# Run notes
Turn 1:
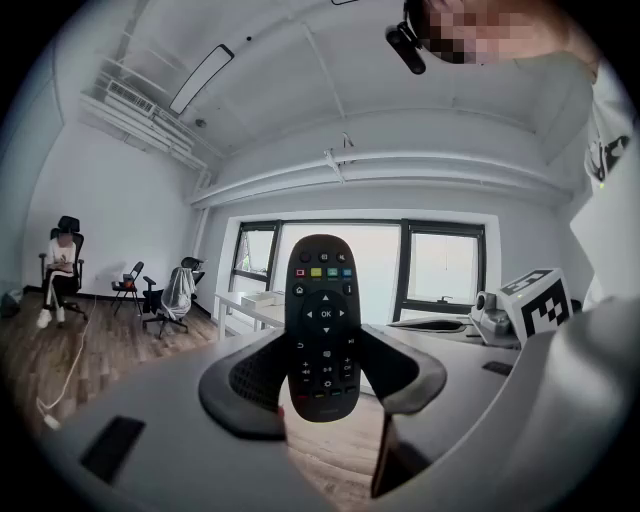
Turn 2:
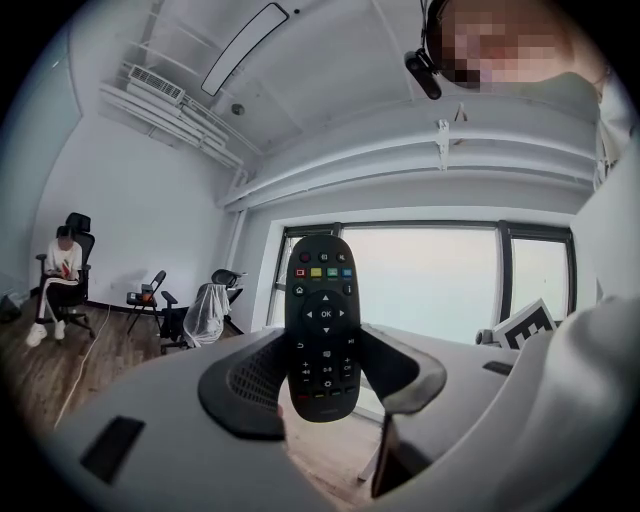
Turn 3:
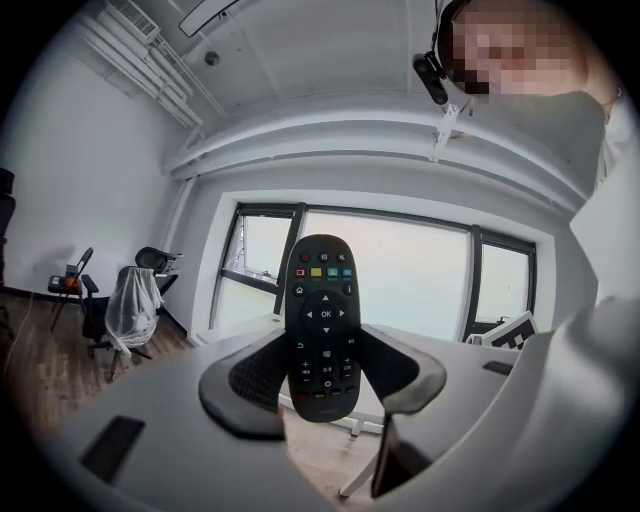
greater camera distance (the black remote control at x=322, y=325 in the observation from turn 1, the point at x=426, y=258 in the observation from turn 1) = point at x=426, y=258 in the observation from turn 1
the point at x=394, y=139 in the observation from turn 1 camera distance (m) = 1.29
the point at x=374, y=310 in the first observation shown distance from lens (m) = 1.53
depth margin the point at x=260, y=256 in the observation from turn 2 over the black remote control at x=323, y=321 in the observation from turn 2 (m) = 1.89
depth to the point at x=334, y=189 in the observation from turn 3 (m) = 1.10
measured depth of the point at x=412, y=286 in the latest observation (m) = 1.13
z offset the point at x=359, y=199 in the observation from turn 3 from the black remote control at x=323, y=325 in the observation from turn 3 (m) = 1.06
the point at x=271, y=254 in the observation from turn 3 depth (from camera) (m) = 1.68
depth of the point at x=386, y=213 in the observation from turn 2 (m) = 1.28
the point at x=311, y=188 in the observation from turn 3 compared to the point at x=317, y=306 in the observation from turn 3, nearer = point at x=317, y=306 in the observation from turn 3
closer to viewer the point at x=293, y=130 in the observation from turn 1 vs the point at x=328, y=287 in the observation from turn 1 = point at x=328, y=287 in the observation from turn 1
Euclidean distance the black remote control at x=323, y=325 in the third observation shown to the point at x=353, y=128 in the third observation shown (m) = 1.11
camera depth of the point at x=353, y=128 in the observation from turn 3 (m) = 0.78
